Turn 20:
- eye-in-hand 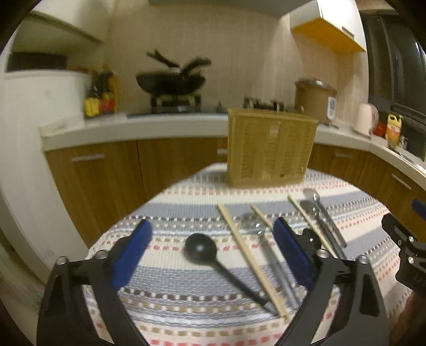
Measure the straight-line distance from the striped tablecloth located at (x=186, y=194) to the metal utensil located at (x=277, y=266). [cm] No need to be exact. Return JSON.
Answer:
{"answer_cm": 20}
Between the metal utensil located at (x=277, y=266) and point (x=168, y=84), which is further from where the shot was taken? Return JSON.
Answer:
{"answer": "point (x=168, y=84)"}
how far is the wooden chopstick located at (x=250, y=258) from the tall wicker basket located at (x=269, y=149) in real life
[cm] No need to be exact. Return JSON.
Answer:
{"answer_cm": 19}
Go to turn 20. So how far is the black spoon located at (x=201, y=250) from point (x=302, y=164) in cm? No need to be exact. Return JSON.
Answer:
{"answer_cm": 27}
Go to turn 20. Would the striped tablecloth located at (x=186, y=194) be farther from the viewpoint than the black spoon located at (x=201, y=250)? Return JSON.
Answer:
{"answer": true}
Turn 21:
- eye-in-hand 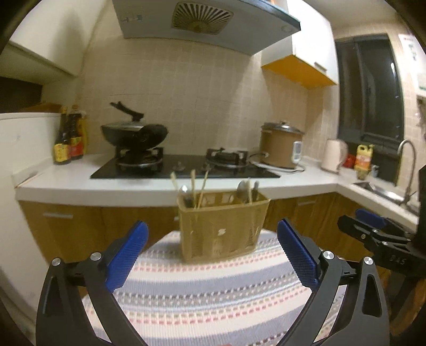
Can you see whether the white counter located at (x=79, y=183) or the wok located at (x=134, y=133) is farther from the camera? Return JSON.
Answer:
{"answer": "wok"}
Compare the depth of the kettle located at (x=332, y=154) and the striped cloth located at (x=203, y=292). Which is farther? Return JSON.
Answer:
{"answer": "kettle"}
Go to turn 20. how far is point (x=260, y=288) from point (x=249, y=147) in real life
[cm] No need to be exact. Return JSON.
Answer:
{"answer_cm": 22}
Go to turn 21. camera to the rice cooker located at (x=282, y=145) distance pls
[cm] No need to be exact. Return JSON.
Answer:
{"answer_cm": 81}
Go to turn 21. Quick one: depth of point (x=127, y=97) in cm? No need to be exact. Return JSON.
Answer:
{"answer_cm": 78}
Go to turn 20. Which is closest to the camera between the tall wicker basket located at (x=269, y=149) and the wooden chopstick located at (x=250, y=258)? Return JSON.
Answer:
{"answer": "wooden chopstick"}
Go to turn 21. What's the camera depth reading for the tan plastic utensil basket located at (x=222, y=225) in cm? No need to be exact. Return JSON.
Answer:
{"answer_cm": 30}
